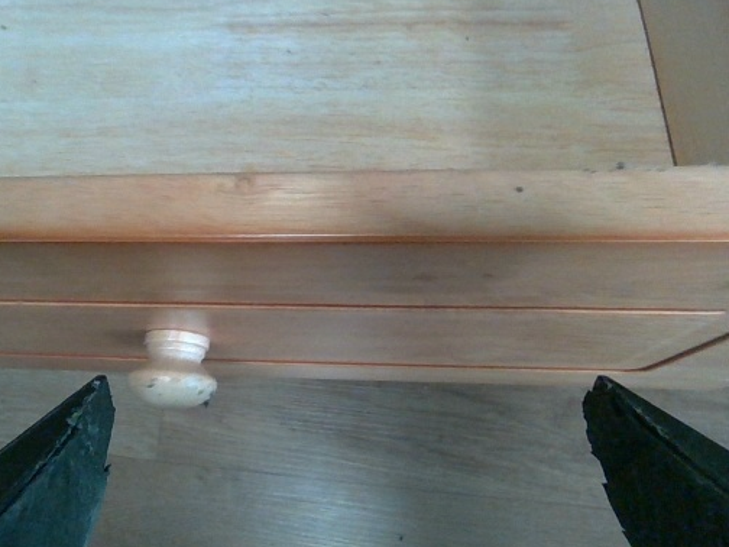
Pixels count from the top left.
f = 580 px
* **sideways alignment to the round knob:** 4.1 cm left
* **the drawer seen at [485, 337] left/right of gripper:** Right
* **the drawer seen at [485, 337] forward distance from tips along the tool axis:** 4.7 cm
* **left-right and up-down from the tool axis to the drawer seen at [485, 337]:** 4.3 cm right and 2.5 cm down
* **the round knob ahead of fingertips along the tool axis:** 4.4 cm
